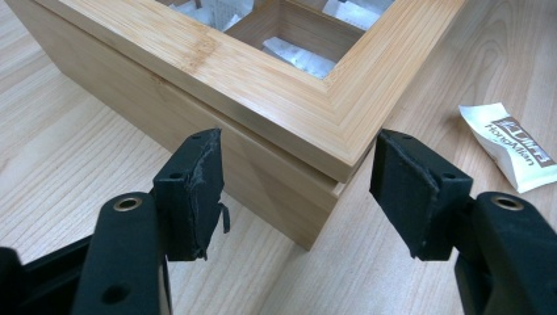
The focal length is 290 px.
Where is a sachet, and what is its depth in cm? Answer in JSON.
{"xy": [515, 148], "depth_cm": 18.1}
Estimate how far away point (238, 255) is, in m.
0.153
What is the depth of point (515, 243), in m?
0.051
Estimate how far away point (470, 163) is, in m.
0.189
